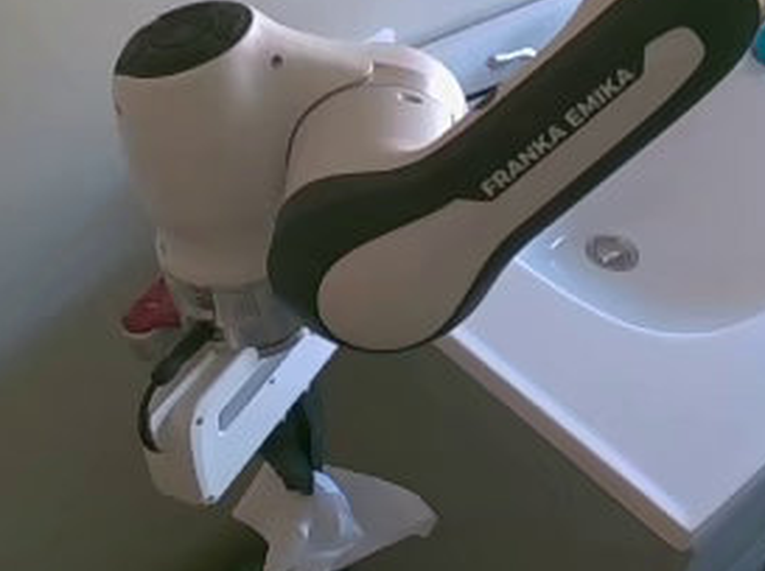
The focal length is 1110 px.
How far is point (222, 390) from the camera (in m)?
0.62
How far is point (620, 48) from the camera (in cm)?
46.0
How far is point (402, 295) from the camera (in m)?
0.49
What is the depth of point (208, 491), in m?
0.63
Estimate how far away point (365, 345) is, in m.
0.52
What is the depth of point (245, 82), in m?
0.53
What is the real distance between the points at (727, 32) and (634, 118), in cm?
5.3
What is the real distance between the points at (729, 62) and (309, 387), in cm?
37.4
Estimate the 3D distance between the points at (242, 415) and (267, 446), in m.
0.09
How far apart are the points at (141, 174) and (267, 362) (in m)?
0.15
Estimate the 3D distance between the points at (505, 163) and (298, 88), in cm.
13.5
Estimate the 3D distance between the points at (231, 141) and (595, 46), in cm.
19.3
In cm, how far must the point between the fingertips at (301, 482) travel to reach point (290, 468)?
3.4
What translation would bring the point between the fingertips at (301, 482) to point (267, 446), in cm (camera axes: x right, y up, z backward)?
-1.3, 3.2, 4.4
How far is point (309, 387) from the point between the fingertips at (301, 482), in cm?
8.6
